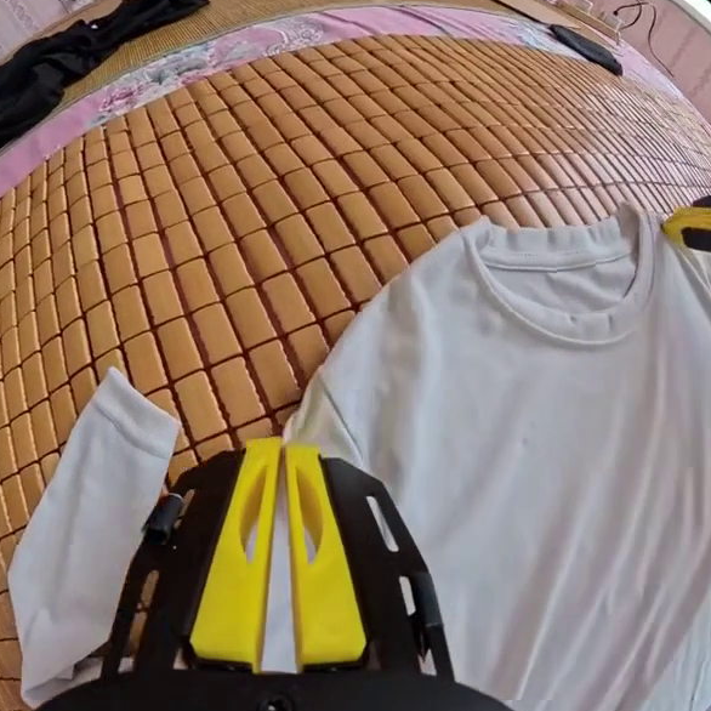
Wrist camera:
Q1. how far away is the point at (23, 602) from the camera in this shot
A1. I'd estimate 10.4 centimetres.

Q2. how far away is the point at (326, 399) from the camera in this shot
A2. I'd estimate 16.6 centimetres.

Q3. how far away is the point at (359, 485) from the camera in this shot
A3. I'd estimate 9.5 centimetres.

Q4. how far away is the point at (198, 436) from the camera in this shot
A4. I'd estimate 16.0 centimetres.

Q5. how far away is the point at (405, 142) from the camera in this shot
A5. I'd estimate 23.9 centimetres.

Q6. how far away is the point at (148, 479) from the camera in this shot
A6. I'd estimate 14.4 centimetres.

